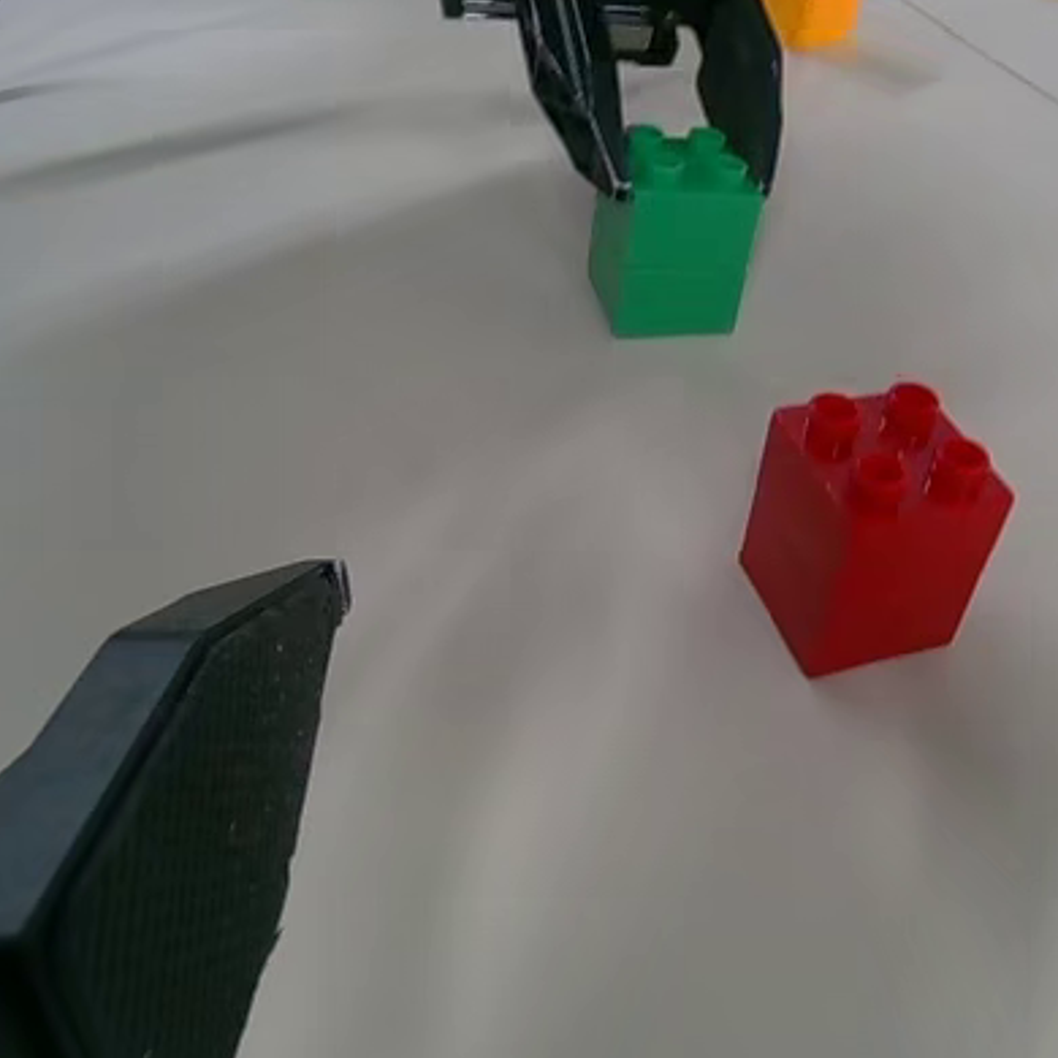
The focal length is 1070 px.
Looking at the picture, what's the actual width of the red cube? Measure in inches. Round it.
~2 inches
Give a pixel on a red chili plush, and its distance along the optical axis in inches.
not found
